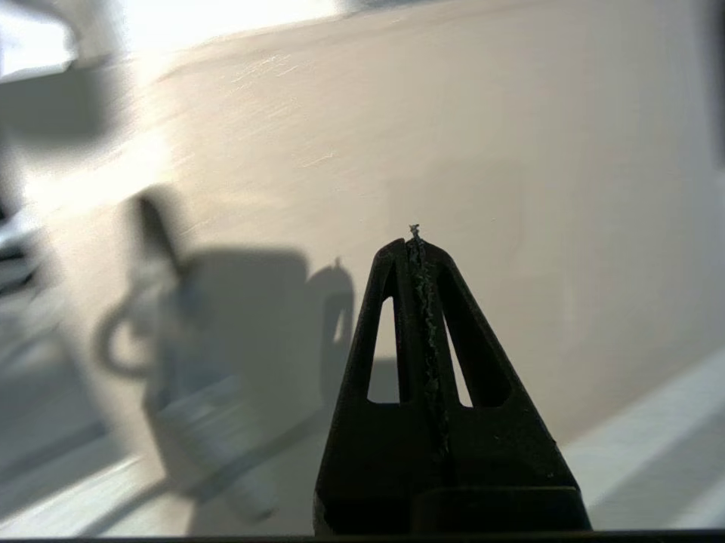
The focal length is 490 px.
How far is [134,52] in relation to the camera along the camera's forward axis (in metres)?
0.197

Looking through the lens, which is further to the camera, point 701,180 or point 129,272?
point 701,180

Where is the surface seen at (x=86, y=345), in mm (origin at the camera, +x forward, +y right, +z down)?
(199, -113, 30)

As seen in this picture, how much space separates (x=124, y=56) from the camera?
196 millimetres

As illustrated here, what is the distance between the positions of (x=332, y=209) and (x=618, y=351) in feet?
0.694

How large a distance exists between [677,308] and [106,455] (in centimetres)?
34.8

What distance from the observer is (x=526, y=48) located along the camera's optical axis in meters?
0.263

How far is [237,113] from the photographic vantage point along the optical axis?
21.2 centimetres

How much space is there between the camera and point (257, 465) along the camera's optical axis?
0.231m

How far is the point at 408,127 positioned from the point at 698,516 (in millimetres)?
281

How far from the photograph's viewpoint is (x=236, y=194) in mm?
216

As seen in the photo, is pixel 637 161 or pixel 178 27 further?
pixel 637 161

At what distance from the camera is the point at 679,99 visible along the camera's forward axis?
30.6 centimetres

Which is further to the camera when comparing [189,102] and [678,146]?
[678,146]

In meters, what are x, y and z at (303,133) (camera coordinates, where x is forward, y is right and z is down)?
(0.224, -0.027, -0.063)

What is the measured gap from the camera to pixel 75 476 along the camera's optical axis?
0.206 m

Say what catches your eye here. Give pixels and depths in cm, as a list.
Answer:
- cutting board (485,151): 26.0 cm

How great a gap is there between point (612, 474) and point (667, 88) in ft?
0.824
